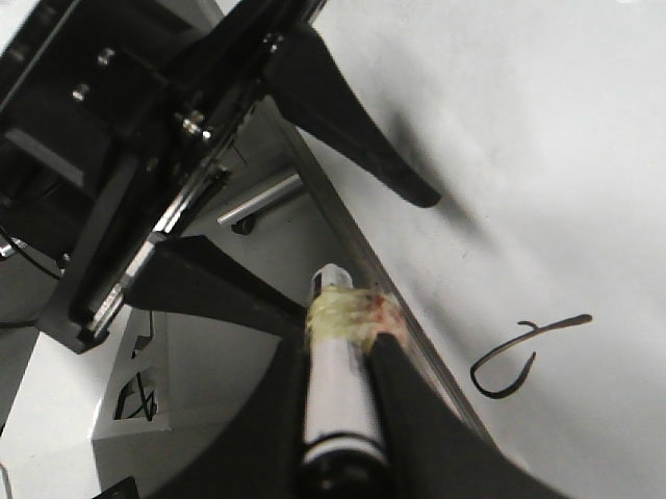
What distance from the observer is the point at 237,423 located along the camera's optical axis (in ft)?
0.26

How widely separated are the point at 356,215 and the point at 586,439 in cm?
17.4

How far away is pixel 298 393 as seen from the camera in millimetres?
88

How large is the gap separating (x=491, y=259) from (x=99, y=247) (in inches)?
6.46

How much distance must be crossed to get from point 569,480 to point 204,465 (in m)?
0.20

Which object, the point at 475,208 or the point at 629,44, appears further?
the point at 475,208

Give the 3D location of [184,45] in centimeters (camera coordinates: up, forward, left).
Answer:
(5.9, 15.6, 4.6)

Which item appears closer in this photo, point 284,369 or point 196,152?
point 284,369

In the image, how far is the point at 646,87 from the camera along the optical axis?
0.17 m

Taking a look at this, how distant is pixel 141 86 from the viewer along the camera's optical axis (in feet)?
0.49

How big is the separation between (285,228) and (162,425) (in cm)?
89.3

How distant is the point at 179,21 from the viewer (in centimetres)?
16.1

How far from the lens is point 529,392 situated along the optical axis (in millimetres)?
226

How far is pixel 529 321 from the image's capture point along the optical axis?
0.728 ft

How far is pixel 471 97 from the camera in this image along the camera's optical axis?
0.24 meters

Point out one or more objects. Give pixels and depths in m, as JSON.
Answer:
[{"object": "marker", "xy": [335, 399], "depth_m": 0.084}]

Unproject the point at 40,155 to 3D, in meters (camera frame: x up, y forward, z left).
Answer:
(0.025, 0.152, 0.088)

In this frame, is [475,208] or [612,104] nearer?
[612,104]
